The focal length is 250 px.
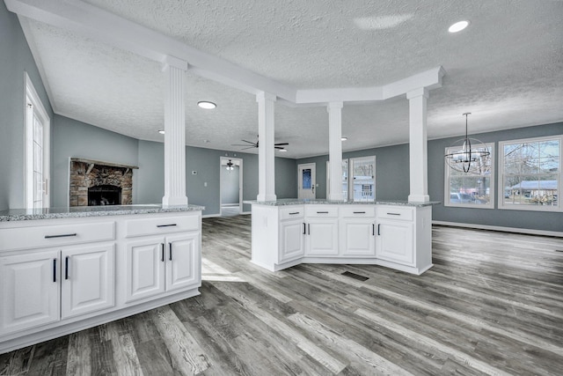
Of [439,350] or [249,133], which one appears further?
[249,133]

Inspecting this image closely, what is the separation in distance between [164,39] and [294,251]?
9.05ft

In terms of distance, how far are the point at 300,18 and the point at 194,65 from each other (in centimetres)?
119

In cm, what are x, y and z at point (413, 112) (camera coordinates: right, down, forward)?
(174, -99, 325)

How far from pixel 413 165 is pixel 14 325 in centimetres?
396

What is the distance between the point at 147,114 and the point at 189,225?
11.1 feet

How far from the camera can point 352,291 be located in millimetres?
2471

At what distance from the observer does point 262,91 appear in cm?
329

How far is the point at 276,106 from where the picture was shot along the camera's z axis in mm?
4246

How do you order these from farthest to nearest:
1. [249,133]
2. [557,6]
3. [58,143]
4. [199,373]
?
[249,133] > [58,143] > [557,6] > [199,373]

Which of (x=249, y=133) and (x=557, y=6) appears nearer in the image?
(x=557, y=6)

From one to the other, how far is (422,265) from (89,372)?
3305 mm

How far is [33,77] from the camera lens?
9.04 feet

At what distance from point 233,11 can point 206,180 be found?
678 centimetres

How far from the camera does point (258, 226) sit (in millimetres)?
3346

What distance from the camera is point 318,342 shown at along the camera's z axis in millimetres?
1661

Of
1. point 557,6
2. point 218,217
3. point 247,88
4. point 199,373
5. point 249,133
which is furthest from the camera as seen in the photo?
point 218,217

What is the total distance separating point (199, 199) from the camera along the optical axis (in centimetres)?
820

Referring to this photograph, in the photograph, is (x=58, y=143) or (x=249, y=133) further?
(x=249, y=133)

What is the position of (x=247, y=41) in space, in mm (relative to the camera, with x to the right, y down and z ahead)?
(-337, -1455, 2469)

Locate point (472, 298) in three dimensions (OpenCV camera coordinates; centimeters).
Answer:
(178, 103, 230)

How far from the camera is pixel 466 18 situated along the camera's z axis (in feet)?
6.90

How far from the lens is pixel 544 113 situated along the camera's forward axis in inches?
183
